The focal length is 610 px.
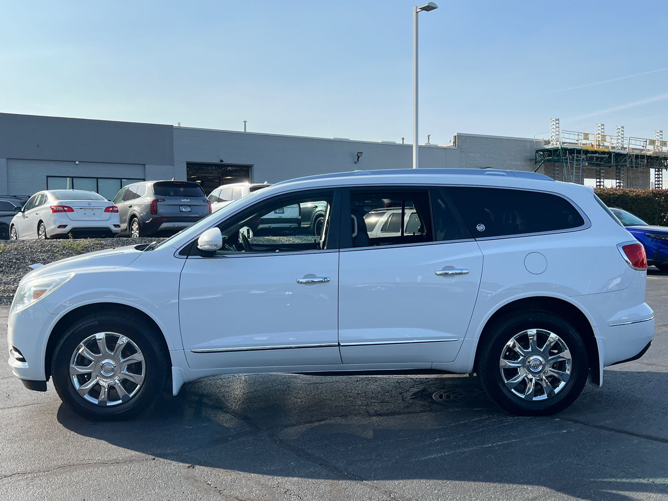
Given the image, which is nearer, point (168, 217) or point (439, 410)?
point (439, 410)

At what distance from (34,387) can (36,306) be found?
0.63m

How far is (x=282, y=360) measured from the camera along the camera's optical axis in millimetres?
4551

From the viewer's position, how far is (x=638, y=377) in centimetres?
583

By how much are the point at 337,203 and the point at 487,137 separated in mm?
41438

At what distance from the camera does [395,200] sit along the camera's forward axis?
484cm

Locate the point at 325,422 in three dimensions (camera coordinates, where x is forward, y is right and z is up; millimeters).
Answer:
(4586, -61, -1285)

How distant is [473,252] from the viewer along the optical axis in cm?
464

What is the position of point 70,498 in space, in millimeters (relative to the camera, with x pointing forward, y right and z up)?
(3363, -1441, -1356)

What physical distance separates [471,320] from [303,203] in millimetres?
1575

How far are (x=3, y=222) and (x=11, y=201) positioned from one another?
1.11 meters

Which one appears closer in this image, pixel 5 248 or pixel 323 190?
pixel 323 190

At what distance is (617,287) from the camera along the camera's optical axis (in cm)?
467

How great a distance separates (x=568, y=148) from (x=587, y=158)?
448cm

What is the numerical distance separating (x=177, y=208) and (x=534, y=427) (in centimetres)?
1312

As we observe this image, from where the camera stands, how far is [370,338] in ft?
14.9

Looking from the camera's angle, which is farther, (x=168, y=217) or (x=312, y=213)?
(x=168, y=217)

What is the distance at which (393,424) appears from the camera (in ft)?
14.9

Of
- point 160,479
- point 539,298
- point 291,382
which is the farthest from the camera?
point 291,382

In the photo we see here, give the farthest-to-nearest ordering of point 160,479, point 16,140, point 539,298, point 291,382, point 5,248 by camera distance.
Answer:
point 16,140, point 5,248, point 291,382, point 539,298, point 160,479

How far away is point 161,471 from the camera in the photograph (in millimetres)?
3719

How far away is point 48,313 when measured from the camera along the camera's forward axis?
180 inches

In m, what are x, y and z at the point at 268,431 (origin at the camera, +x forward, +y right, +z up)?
(4.41, -0.47, -1.30)
